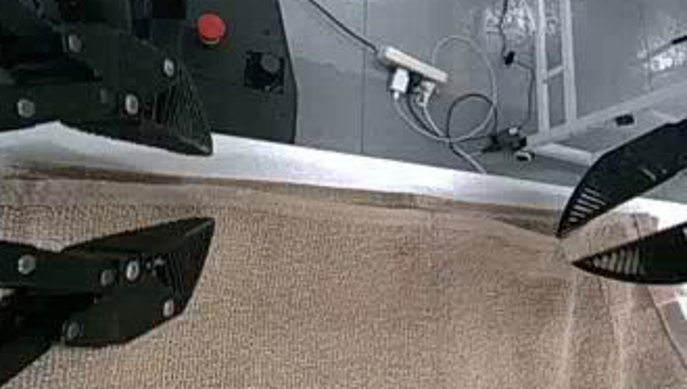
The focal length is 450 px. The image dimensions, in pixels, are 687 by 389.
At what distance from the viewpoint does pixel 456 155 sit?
1.28m

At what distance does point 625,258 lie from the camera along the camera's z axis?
239 mm

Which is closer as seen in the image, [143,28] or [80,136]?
[80,136]

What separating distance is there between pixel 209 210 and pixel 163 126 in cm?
6.5

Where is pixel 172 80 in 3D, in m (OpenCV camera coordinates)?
(-0.061, -0.041, 0.165)

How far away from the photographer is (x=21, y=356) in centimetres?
11.3

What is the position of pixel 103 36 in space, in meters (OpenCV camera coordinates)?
(-0.070, -0.046, 0.134)

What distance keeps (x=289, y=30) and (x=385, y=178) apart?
0.99 metres

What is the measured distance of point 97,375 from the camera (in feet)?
0.65

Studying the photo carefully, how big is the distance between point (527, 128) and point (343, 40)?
25.44 inches

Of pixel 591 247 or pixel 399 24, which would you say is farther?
pixel 399 24

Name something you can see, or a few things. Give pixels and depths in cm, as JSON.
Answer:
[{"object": "towel", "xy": [368, 321], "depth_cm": 24.3}, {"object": "power strip", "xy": [414, 65], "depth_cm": 120.7}]

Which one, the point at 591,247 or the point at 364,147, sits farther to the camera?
the point at 364,147

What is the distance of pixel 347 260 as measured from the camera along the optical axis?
9.61 inches

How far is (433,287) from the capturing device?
259 millimetres

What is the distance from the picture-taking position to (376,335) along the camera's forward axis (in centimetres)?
24.3

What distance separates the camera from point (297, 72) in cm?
114.6

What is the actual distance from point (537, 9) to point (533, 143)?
42.1 cm
